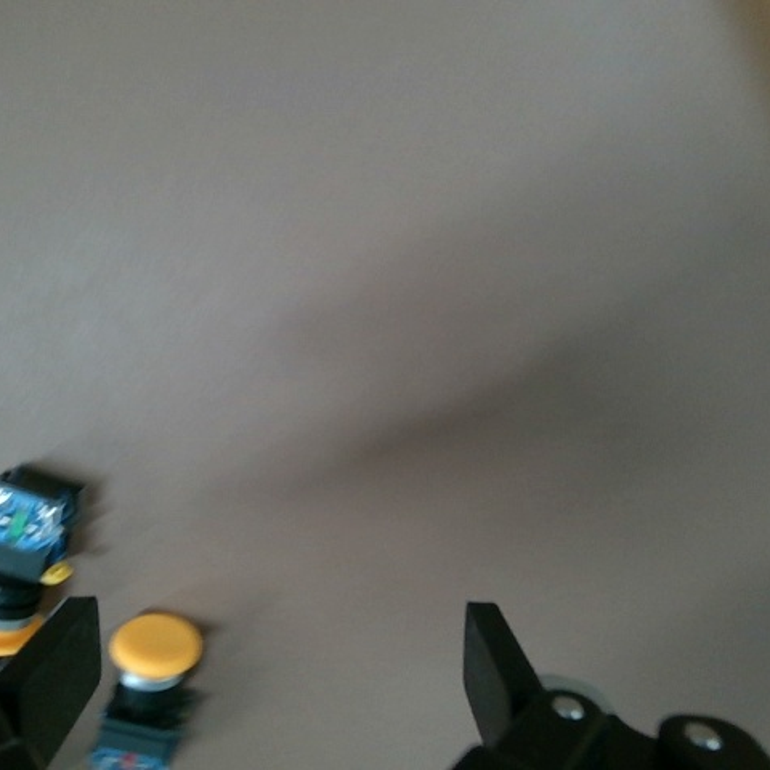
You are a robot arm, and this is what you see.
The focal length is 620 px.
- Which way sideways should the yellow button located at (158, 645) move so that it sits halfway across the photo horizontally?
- right
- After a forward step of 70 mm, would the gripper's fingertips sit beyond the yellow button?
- nope
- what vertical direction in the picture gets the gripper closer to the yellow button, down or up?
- down
